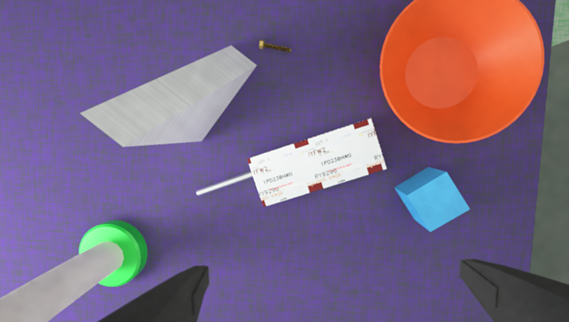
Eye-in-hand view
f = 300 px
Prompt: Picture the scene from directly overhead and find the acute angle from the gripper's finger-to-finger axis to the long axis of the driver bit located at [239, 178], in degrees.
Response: 19°

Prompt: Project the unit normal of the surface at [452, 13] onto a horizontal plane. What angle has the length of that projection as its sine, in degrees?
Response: 49°

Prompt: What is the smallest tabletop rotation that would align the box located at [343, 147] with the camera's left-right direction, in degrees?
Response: 18°

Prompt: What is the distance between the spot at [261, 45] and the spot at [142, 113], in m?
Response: 0.185 meters

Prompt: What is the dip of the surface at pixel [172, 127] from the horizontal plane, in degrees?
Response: 90°

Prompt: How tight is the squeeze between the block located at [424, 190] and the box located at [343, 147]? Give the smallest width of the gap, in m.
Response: 0.032 meters

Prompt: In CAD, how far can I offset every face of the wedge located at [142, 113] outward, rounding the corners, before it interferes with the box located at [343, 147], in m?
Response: 0.067 meters

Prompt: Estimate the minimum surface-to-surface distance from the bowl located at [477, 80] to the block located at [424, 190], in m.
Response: 0.033 meters

